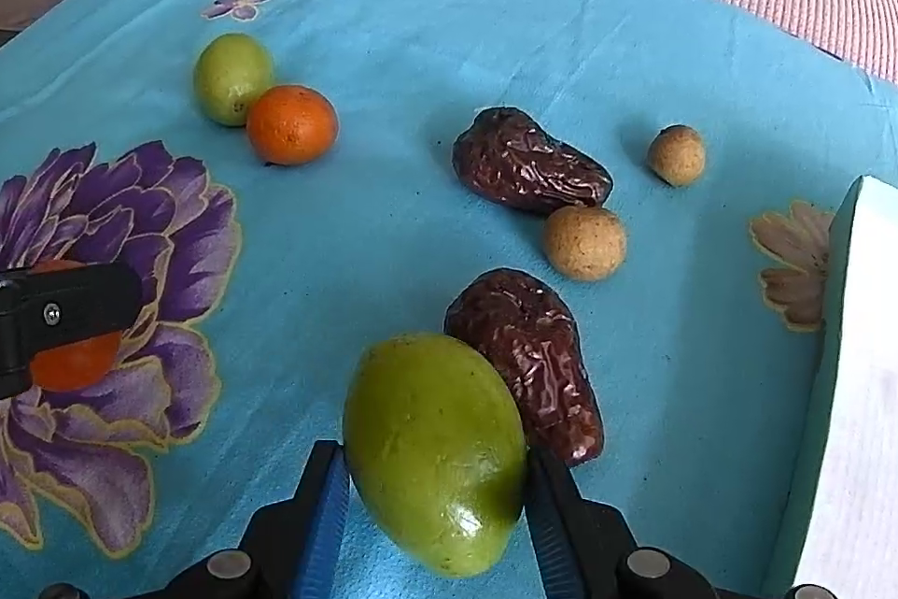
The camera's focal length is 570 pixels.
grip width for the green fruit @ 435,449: 3.6 centimeters
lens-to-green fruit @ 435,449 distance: 10.4 centimeters
